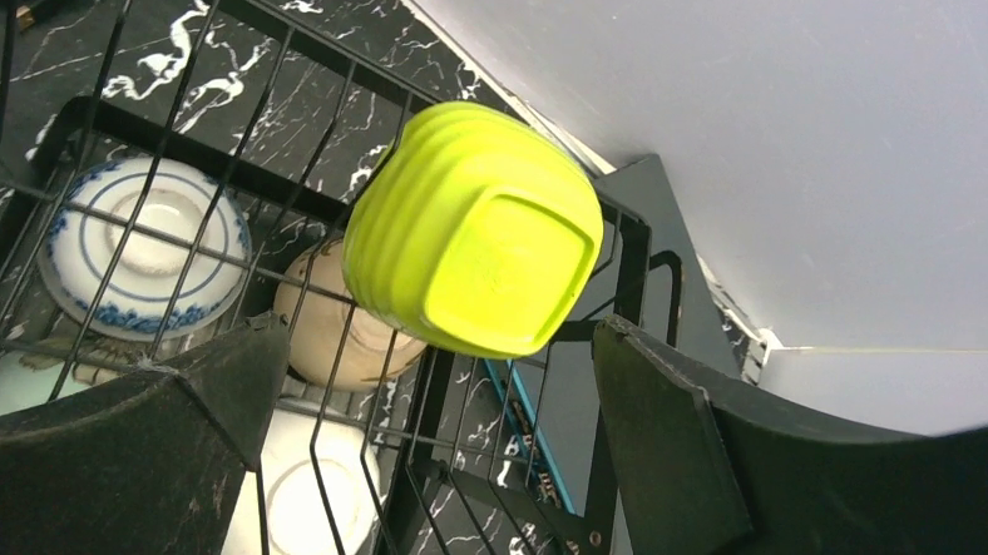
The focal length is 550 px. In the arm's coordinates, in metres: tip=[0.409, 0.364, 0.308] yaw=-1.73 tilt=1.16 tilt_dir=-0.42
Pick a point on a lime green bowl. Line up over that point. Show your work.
Lime green bowl: at (477, 226)
Spot straight below the gripper: (248, 358)
Error right in the image ≈ 0.025 m
Error up in the image ≈ 0.035 m
Image right, in the arm's axes = (cos(yaw), sin(yaw)) = (cos(-1.73), sin(-1.73)) = (-0.159, -0.987)
Image up, in the arm's axes = (-sin(yaw), cos(yaw)) = (0.987, -0.159)
Move = error right · image right + error up · image up = 0.025 · (-0.159, -0.987) + 0.035 · (0.987, -0.159) = (0.031, -0.030) m
Target = tip + move = (0.409, 0.364) + (0.031, -0.030) = (0.440, 0.334) m
Distance to move = √(0.031² + (-0.030)²) = 0.043 m
Lined up already (within 0.02 m)? 0.043 ≥ 0.02, so no
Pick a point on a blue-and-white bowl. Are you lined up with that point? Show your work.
Blue-and-white bowl: at (78, 248)
Spot straight below the gripper: (248, 358)
Error right in the image ≈ -0.104 m
Error up in the image ≈ 0.054 m
Image right, in the arm's axes = (cos(yaw), sin(yaw)) = (cos(-1.73), sin(-1.73)) = (-0.159, -0.987)
Image up, in the arm's axes = (-sin(yaw), cos(yaw)) = (0.987, -0.159)
Move = error right · image right + error up · image up = -0.104 · (-0.159, -0.987) + 0.054 · (0.987, -0.159) = (0.070, 0.094) m
Target = tip + move = (0.409, 0.364) + (0.070, 0.094) = (0.479, 0.458) m
Distance to move = √(0.070² + 0.094²) = 0.117 m
Lined up (within 0.02 m)? 0.117 ≥ 0.02, so no
